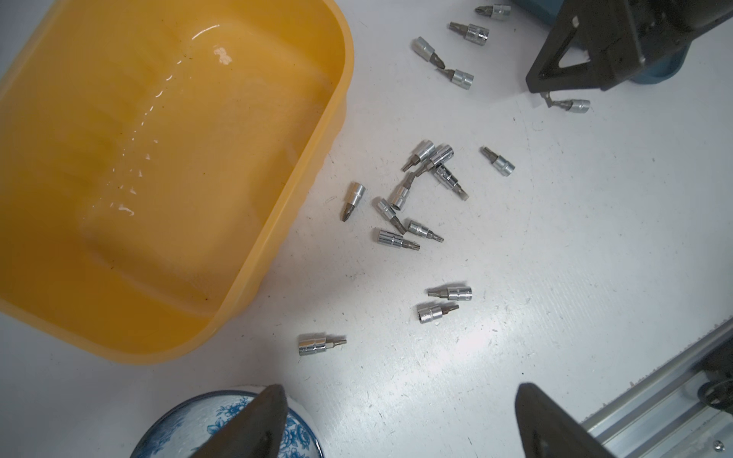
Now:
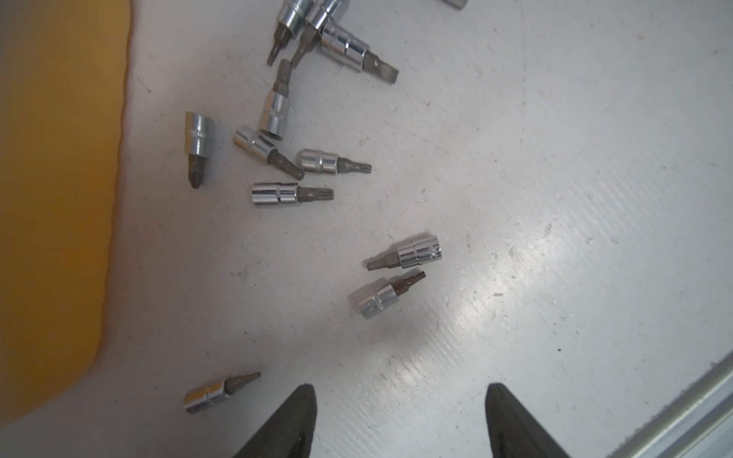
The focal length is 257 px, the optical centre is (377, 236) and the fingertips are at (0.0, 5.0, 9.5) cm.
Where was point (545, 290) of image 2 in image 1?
[521, 335]
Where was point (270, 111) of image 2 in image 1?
[400, 195]
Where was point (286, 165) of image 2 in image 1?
[399, 224]
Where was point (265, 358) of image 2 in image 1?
[350, 332]
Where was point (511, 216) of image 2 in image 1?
[510, 287]
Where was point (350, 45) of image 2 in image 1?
[450, 178]
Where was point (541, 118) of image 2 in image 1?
[534, 240]
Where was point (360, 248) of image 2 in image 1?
[424, 282]
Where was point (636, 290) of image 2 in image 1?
[568, 348]
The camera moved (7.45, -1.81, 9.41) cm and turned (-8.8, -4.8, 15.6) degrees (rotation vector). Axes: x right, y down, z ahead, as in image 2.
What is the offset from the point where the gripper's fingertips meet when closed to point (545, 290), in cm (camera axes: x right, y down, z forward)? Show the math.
Same point in image 1: (521, 335)
Lens distortion: small, but non-square pixels can throw off triangulation
Estimated depth: about 13.4 cm
Right of the camera: about 8.8 cm
Down from the camera: about 2.6 cm
From the fingertips = (right, down, depth) - fingertips = (8.8, 2.6, 13.4) - (0.0, 5.0, 9.5) = (8.8, -2.4, 3.9) cm
Between the fingers? no
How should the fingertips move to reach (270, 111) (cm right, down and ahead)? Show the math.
Same point in image 1: (400, 195)
Lens distortion: small
With the camera's turn undone = (400, 195) rotated by (8.8, 4.8, -15.6) degrees = (405, 145)
Parallax in x = 405 - 270 = 135 px
Pixels from centre = 405 - 377 = 28 px
Depth = (focal length * move right - pixels from centre * move ahead) / parallax = (257 * 7.45 - 28 * 9.41) / 135 = (1914.65 - 263.48) / 135 = 1651.17 / 135 = 12.2 cm
Right of the camera: about -5.1 cm
Down from the camera: about -5.6 cm
From the fingertips = (right, down, depth) - fingertips = (-5.1, -5.6, 12.2) - (0.0, 5.0, 9.5) = (-5.1, -10.6, 2.7) cm
Between the fingers? no
